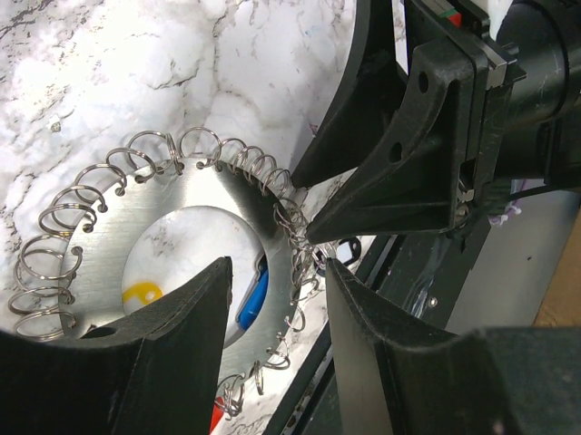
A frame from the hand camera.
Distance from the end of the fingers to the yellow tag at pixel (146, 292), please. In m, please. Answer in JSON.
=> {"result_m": 0.08}
